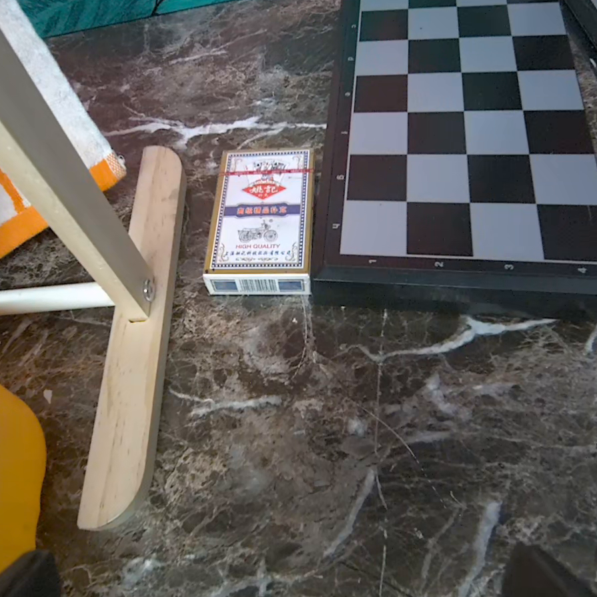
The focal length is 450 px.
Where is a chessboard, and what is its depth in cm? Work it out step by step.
Pixel: (460, 200)
Edge pixels: (330, 118), (587, 130)
Size in the image = sqrt((587 - 330)^2 + (130 - 118)^2) = 257 px
True size ≈ 13.9 cm
Distance from the camera = focal length * true size / size in the image = 450 * 13.9 / 257 = 24.3 cm
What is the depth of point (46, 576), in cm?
9.1
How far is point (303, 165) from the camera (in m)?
0.270
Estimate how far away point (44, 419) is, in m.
0.240
